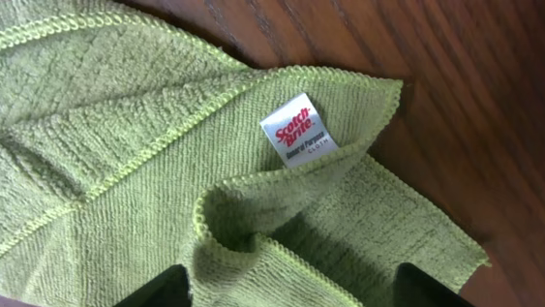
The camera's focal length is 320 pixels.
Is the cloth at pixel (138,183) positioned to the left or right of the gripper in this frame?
left

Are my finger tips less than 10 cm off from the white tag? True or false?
true

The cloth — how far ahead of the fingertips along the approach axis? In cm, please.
4.9 cm

